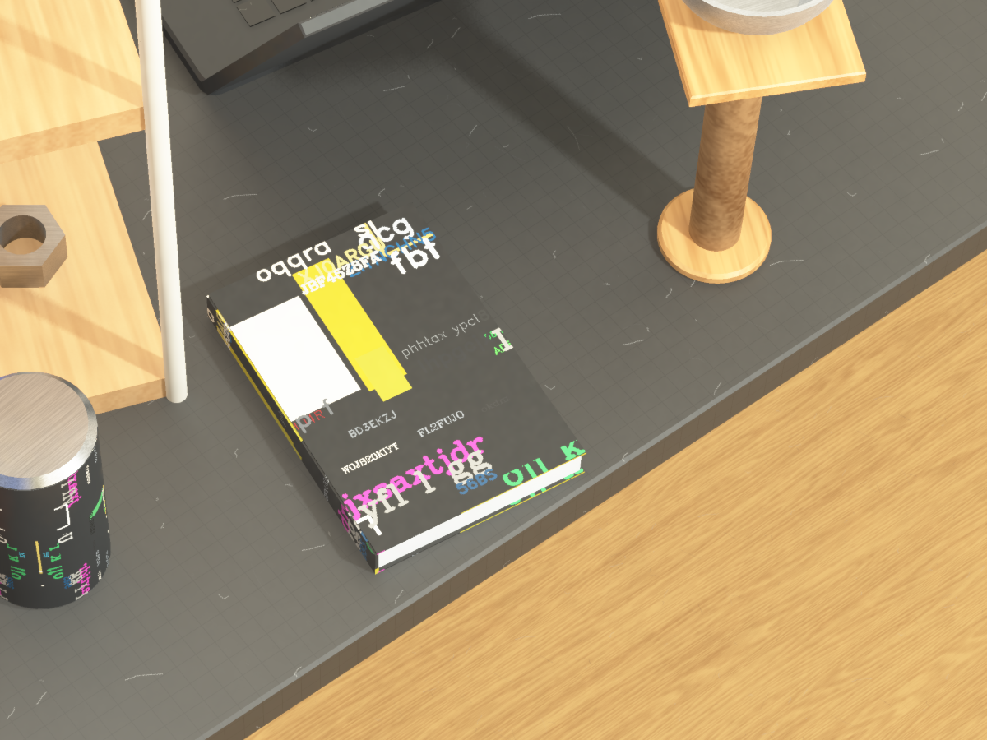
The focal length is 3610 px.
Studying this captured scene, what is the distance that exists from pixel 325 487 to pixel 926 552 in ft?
3.670

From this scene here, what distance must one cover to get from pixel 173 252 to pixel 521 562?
1.121 metres

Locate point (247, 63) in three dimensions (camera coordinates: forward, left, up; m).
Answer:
(1.859, 0.127, 0.158)

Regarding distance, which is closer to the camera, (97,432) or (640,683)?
(97,432)

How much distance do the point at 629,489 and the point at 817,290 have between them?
0.977 m

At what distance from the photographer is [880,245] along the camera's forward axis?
1.922m

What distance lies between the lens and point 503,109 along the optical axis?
1963 millimetres

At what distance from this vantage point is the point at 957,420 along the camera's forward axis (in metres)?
2.917

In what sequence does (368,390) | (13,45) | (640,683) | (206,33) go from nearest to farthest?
(13,45), (368,390), (206,33), (640,683)

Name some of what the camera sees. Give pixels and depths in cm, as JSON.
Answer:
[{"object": "nut", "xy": [35, 261], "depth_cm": 185.2}]

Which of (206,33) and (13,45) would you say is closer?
(13,45)

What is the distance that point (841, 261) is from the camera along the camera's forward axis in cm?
191.6

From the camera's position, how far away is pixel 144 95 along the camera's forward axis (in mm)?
1640

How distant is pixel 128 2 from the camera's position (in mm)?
1996

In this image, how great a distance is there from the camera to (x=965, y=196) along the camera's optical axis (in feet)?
6.370

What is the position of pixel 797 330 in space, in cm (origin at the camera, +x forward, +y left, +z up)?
(189.0, -15.9, 2.0)

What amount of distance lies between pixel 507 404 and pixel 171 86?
281 mm

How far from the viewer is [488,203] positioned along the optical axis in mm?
1929
